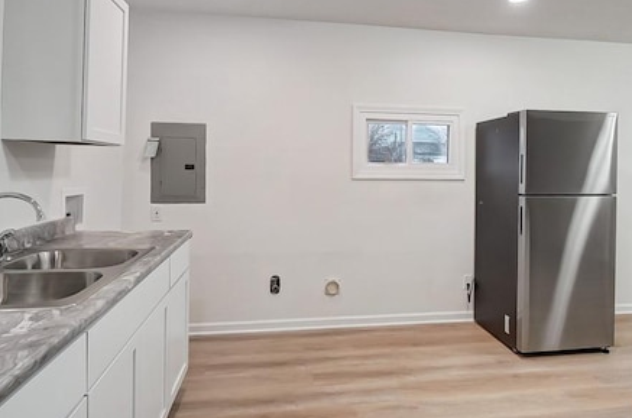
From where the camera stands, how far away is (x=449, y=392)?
245 centimetres

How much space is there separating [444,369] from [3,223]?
2505mm

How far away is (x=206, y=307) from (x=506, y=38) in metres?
3.38

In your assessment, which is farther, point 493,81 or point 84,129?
point 493,81

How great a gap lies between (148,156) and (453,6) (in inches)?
99.9

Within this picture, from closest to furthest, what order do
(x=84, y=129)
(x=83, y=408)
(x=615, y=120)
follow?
(x=83, y=408)
(x=84, y=129)
(x=615, y=120)

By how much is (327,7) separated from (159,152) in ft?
5.51

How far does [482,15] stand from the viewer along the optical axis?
2.96 m

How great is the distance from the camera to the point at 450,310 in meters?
3.59

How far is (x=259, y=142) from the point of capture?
3396mm

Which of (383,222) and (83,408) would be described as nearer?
(83,408)

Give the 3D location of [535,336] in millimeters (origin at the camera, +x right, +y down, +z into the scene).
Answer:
(1540, 884, 2843)

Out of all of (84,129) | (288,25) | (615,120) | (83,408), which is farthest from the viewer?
(288,25)

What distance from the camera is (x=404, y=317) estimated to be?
356cm

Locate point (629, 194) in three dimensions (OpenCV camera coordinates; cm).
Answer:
(292, -13, 358)

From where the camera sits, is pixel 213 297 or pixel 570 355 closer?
pixel 570 355

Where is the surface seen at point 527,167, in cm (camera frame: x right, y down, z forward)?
(146, -29, 273)

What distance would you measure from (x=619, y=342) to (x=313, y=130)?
2.91 metres

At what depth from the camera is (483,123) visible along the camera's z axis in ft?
10.9

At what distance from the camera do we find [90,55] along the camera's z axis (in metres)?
1.96

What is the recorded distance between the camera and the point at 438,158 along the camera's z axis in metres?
3.51

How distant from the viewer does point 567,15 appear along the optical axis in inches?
113

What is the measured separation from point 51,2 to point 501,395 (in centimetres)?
300
